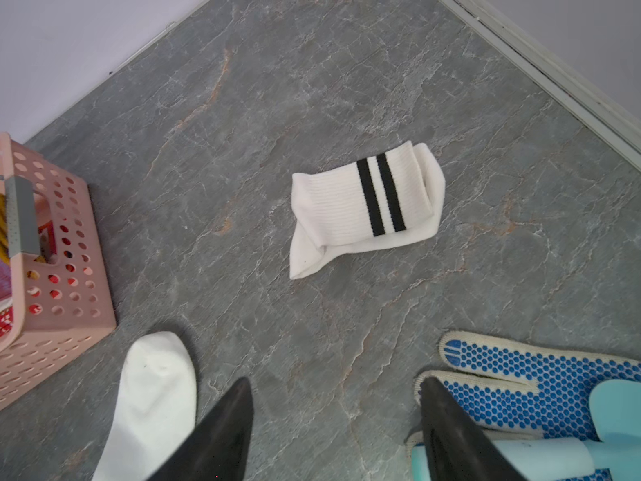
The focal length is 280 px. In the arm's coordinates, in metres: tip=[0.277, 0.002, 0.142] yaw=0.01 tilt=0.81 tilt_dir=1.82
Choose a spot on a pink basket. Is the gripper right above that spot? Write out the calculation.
Pink basket: at (50, 336)
Spot straight below the gripper: (376, 361)
Offset right in the image ≈ -0.260 m
Offset up in the image ≈ 0.017 m
Image right, in the arm's axes = (cos(yaw), sin(yaw)) = (cos(0.01), sin(0.01)) = (1.000, 0.010)
Image up, in the arm's axes = (-sin(yaw), cos(yaw)) = (-0.010, 1.000)
Move = offset right × image right + offset up × image up = -0.260 × (1.000, 0.010) + 0.017 × (-0.010, 1.000) = (-0.260, 0.014) m
Goal = tip + move = (0.277, 0.002) + (-0.260, 0.014) = (0.017, 0.016) m
Distance to move = √((-0.260)² + 0.014²) = 0.260 m
Lined up (within 0.02 m)? 0.260 ≥ 0.02, so no
